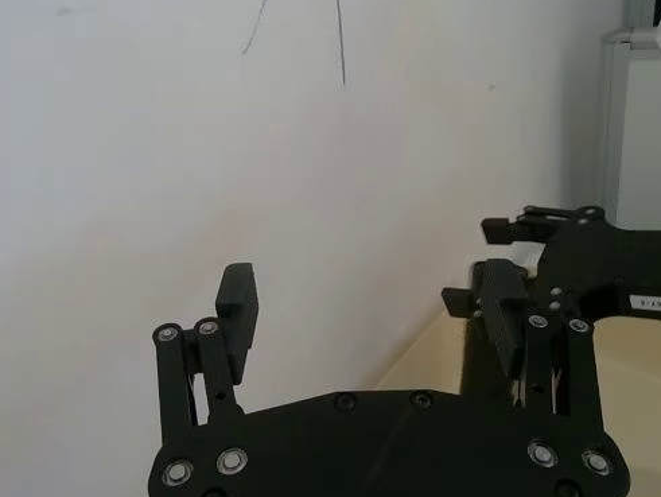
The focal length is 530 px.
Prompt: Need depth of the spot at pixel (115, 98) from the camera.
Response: roughly 8.9 inches

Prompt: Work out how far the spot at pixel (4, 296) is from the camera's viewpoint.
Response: roughly 8.4 inches

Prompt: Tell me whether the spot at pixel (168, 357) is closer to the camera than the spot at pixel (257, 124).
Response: yep

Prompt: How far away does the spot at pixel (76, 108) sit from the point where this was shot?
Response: roughly 8.5 inches

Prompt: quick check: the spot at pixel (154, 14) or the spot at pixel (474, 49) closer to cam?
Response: the spot at pixel (154, 14)

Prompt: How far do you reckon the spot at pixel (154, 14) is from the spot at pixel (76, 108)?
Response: roughly 2.1 inches

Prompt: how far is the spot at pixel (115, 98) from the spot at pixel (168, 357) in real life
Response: roughly 5.0 inches

